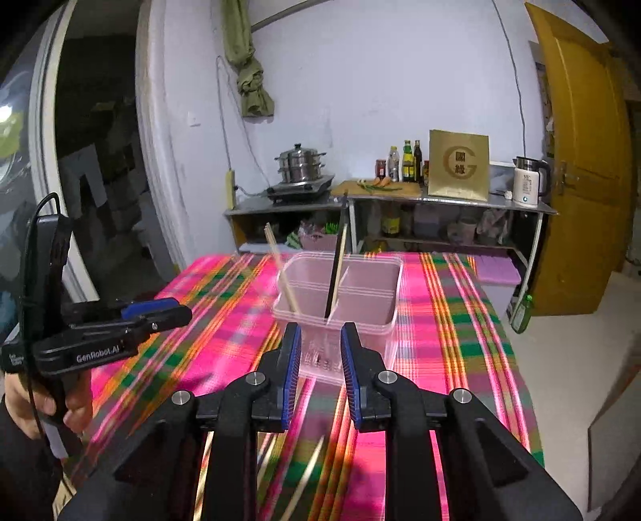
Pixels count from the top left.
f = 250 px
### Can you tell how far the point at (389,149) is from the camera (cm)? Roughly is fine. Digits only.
135

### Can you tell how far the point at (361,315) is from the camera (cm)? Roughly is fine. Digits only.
29

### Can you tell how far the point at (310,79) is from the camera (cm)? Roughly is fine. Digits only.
126

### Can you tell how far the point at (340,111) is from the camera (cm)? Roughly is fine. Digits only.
133

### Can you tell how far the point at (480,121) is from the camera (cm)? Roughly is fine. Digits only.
105

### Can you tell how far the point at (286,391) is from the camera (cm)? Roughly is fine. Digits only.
8

